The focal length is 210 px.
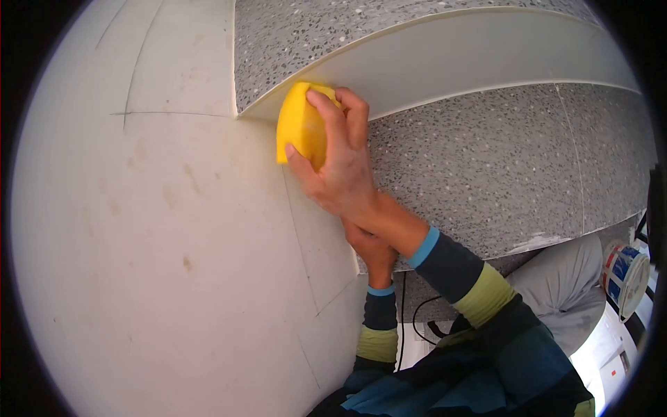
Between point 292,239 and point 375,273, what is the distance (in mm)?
150

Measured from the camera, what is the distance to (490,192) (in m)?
0.269

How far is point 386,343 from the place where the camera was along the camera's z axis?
1.113ft

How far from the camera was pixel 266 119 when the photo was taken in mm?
244

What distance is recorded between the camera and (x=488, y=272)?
210 millimetres

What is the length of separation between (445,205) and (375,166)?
0.133m

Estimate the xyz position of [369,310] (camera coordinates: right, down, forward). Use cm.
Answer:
(6.0, 17.1, 36.9)

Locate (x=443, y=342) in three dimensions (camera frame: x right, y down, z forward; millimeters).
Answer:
(236, 275, 373)

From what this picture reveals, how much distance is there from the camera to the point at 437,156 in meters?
0.300

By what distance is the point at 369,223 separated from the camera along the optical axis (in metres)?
0.237

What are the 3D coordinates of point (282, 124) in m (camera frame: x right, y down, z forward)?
(-0.059, -0.100, 0.208)

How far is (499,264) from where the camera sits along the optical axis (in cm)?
44.8

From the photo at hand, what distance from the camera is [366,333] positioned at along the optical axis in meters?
0.352

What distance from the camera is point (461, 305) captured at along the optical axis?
8.98 inches

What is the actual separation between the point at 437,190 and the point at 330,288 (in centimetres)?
23.2
